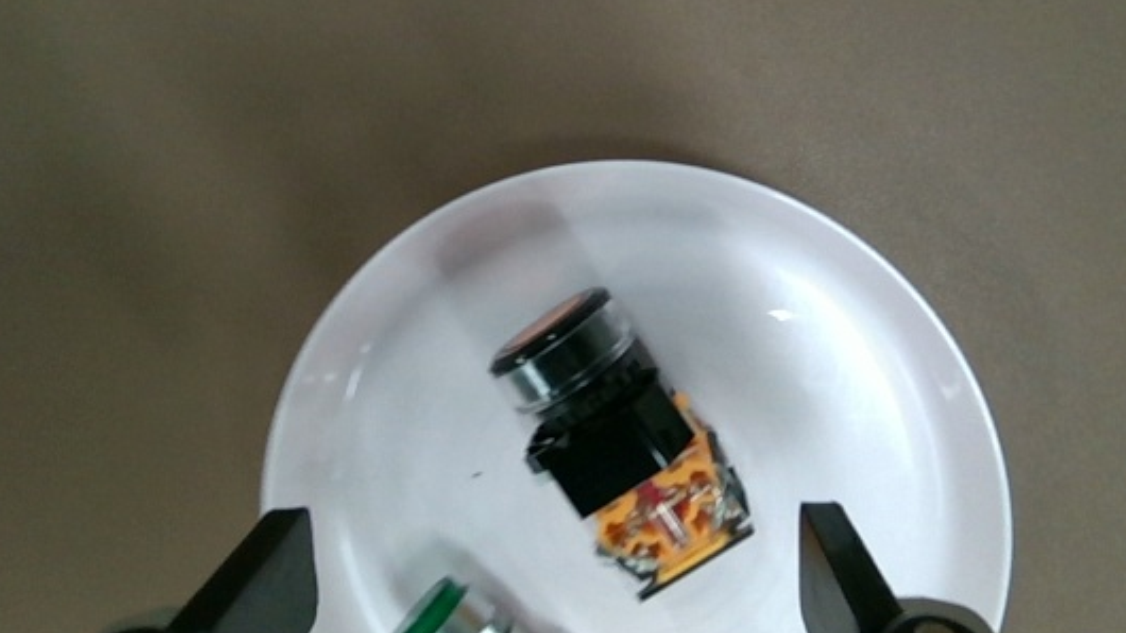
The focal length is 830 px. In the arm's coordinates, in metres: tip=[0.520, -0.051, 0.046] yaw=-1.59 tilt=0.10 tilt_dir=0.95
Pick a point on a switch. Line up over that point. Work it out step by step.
Switch: at (617, 451)
Spot straight below the gripper: (571, 473)
Offset right in the picture ≈ 0.010 m
Offset up in the picture ≈ 0.005 m
Picture right, in the arm's axes = (cos(yaw), sin(yaw)) = (cos(-1.59), sin(-1.59)) = (-0.019, -1.000)
Picture up, in the arm's axes = (-sin(yaw), cos(yaw)) = (1.000, -0.019)
Move = offset right × picture right + offset up × picture up = 0.010 × (-0.019, -1.000) + 0.005 × (1.000, -0.019) = (0.005, -0.010) m
Goal = tip + move = (0.520, -0.051) + (0.005, -0.010) = (0.525, -0.061) m
Distance to move = √(0.005² + (-0.010)²) = 0.011 m
Lined up before the move (within 0.02 m)? 0.011 < 0.02, so yes
